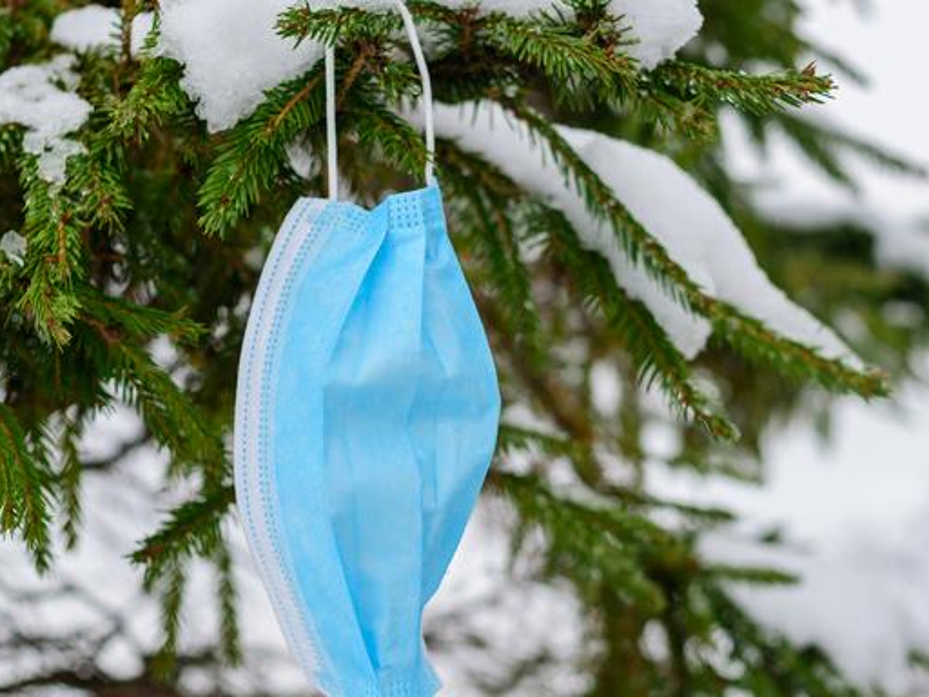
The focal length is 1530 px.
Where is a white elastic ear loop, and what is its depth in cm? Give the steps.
Pixel: (332, 129)
Edges: (329, 44), (334, 200)
Span in the image = sqrt((334 - 329)^2 + (200 - 44)^2) = 156 px
True span: about 5.5 cm
Distance from the camera = focal length * true span / span in the image = 1530 * 5.5 / 156 = 53.9 cm
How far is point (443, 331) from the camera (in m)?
0.538
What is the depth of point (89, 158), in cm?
54.7
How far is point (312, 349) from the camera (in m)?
0.526
